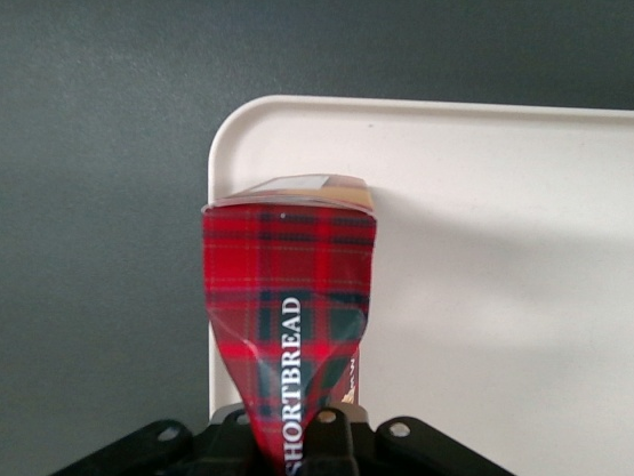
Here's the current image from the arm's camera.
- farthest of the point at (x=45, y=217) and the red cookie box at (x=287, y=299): The point at (x=45, y=217)
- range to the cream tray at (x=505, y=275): 22.2 cm
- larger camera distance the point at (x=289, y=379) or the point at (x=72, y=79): The point at (x=72, y=79)
